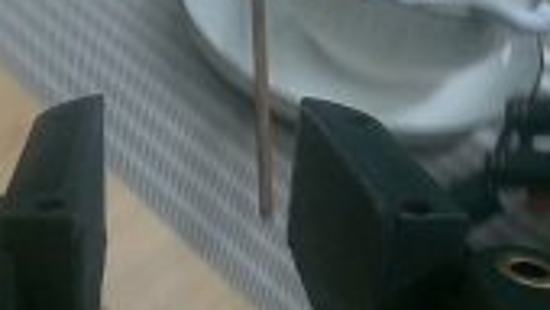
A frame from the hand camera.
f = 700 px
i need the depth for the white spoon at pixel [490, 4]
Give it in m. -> The camera is 0.275 m from the white spoon at pixel [490, 4].
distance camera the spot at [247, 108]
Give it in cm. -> Estimated at 32.7 cm.
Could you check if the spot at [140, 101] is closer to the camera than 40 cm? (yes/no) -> Yes.
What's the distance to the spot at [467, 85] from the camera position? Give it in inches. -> 14.0 in or so.
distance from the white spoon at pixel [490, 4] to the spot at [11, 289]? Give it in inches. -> 9.6 in or so.
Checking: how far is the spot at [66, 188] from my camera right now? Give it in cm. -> 7.4 cm.
